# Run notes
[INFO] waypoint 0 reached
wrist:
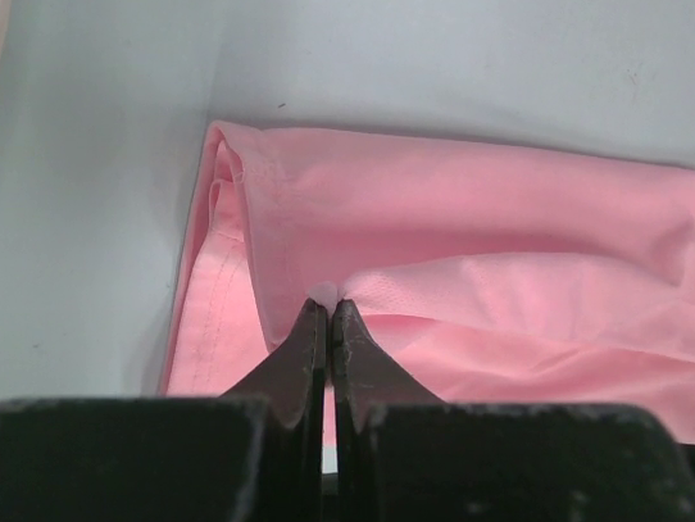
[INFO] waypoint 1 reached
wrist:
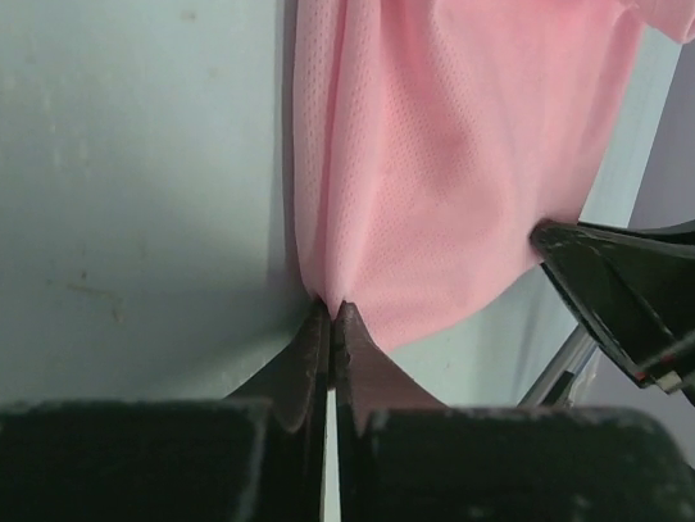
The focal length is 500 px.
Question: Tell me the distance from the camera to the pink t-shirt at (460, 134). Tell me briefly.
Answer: The camera is 153 mm from the pink t-shirt at (460, 134).

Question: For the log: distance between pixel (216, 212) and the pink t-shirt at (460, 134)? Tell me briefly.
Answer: Around 82 mm, point to point.

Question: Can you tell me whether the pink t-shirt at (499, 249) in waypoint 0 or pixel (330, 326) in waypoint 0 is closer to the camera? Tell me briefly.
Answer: Pixel (330, 326) in waypoint 0 is in front.

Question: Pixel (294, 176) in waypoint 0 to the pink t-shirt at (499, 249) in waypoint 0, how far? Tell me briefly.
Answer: Roughly 121 mm.

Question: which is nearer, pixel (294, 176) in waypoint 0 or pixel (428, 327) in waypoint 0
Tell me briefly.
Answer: Pretty sure it's pixel (294, 176) in waypoint 0.

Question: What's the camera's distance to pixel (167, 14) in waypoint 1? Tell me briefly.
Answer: Roughly 88 mm from the viewpoint.

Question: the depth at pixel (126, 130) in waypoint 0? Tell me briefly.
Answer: Roughly 205 mm.

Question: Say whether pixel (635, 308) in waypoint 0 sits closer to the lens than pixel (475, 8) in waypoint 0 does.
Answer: No.

